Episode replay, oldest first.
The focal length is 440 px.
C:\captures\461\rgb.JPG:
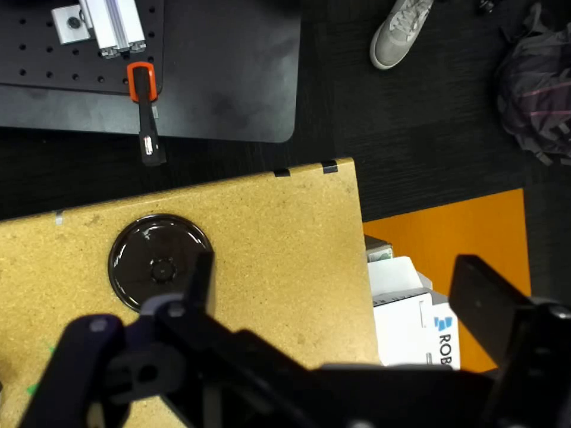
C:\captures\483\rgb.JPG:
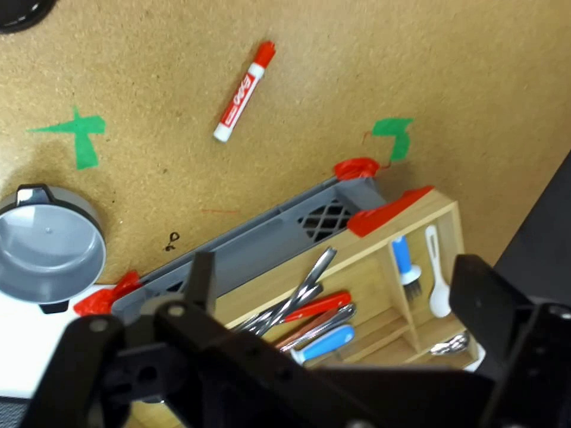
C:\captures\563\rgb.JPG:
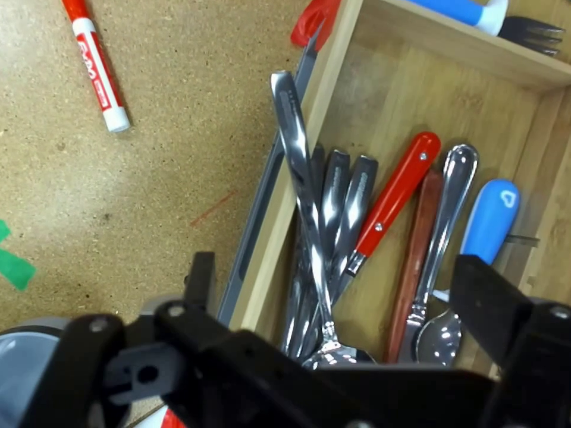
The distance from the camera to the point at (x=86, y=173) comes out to 0.360 m.
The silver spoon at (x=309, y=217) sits 0.229 m from the camera.
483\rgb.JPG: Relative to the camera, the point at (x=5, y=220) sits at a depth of 0.460 m.
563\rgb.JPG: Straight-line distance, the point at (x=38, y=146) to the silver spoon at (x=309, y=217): 0.257 m.
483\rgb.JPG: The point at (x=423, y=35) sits 0.561 m from the camera.
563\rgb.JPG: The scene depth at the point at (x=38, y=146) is 0.351 m.
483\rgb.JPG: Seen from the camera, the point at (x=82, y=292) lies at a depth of 0.474 m.
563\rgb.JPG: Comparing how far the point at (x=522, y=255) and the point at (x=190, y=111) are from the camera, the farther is the point at (x=190, y=111).
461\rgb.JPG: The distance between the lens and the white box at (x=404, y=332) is 0.764 m.
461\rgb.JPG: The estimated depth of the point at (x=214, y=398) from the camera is 0.095 m.
